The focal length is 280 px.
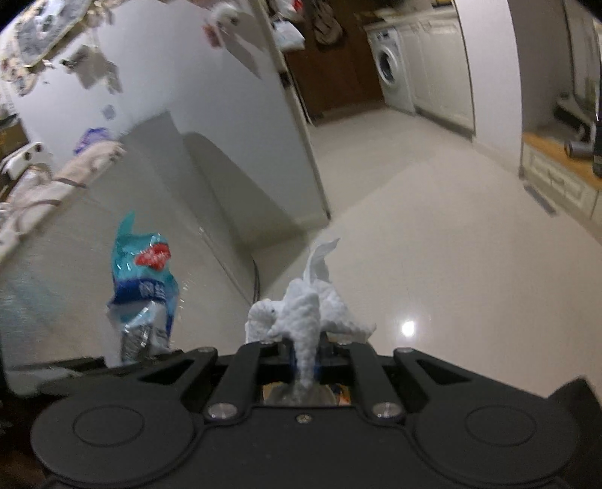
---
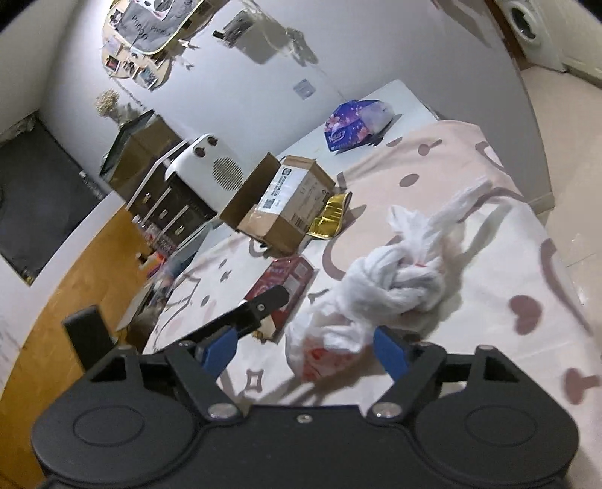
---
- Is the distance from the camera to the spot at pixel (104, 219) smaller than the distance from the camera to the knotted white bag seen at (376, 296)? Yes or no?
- No.
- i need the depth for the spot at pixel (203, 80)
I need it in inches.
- The z-distance from the camera to the spot at pixel (203, 80) is 30.6 inches.
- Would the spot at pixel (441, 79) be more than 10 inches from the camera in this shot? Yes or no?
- Yes.
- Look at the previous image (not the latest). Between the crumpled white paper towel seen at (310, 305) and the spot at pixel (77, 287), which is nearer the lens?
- Of the spot at pixel (77, 287) and the crumpled white paper towel seen at (310, 305), the one in front from the camera's view is the crumpled white paper towel seen at (310, 305).
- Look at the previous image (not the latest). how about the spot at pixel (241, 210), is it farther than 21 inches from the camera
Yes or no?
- Yes.
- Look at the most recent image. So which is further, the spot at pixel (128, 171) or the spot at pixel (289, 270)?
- Seen from the camera, of the spot at pixel (128, 171) and the spot at pixel (289, 270) the further one is the spot at pixel (128, 171).
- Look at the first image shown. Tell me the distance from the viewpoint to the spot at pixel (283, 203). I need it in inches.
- The depth at the spot at pixel (283, 203) is 46.6 inches.
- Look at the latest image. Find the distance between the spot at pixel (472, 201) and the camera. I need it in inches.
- The z-distance from the camera to the spot at pixel (472, 201) is 7.1 inches.
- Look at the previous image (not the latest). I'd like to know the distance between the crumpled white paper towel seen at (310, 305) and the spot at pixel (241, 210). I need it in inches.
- The 3D distance between the crumpled white paper towel seen at (310, 305) and the spot at pixel (241, 210) comes to 43.8 inches.
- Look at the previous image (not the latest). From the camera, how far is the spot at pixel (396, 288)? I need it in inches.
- Along the camera's viewing axis, the spot at pixel (396, 288) is 35.7 inches out.
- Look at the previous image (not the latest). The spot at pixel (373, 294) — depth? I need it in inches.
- The distance between the lens and the spot at pixel (373, 294) is 36.4 inches.
